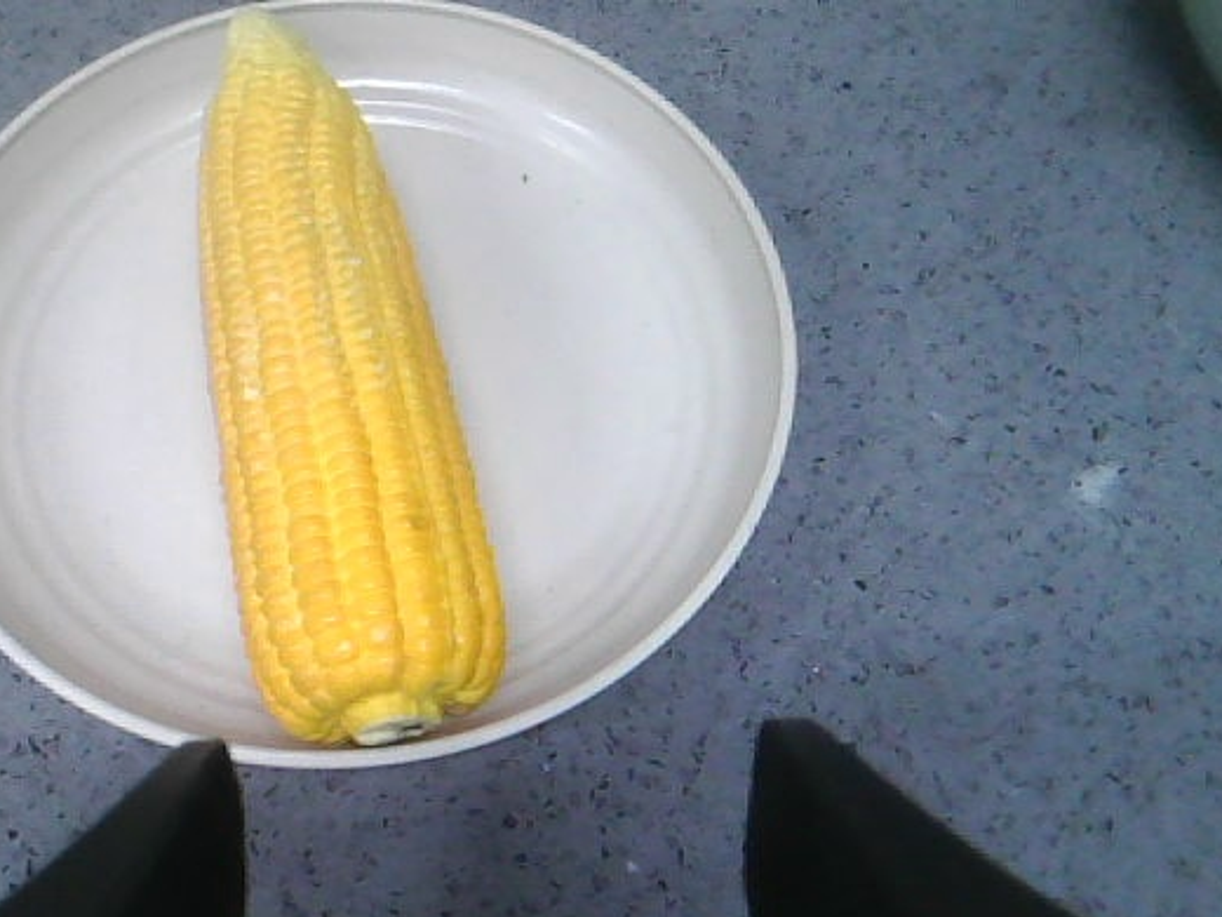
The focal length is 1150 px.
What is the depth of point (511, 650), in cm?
24.2
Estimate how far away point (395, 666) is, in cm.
19.9
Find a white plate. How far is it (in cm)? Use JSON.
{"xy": [605, 280], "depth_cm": 28.4}
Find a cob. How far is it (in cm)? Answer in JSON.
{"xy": [370, 605], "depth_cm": 20.0}
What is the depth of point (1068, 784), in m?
0.24
